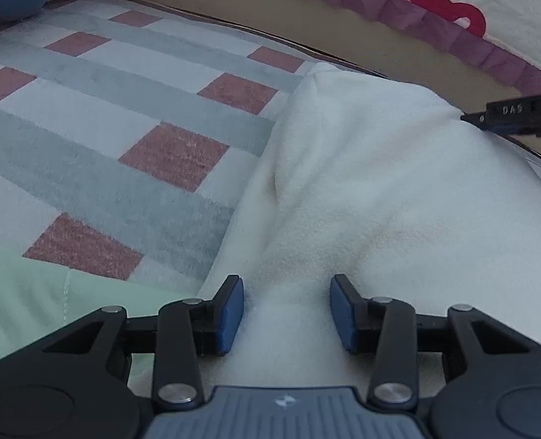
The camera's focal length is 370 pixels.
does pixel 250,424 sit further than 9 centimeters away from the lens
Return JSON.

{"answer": false}

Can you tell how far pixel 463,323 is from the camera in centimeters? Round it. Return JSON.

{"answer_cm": 9}

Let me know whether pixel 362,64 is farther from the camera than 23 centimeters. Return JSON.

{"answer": true}

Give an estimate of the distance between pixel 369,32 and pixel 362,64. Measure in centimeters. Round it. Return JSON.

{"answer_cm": 5}

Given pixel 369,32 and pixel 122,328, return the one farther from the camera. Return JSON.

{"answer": "pixel 369,32"}

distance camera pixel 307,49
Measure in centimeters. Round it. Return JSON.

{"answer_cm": 53}

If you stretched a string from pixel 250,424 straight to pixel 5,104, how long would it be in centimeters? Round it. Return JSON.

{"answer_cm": 38}

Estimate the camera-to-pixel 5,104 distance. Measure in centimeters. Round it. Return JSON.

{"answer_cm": 29}

